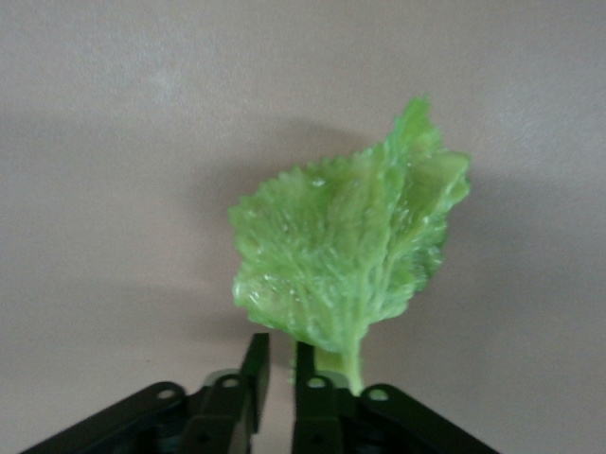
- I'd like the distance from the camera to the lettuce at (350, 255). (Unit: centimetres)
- It's about 13.4 cm away.
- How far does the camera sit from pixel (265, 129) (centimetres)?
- Approximately 16.7 cm.
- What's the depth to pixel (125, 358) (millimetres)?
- Roughly 195 mm.
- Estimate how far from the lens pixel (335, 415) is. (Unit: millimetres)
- 98 mm, roughly.
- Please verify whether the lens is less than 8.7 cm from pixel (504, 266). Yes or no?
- no
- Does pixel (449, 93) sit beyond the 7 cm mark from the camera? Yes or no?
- yes
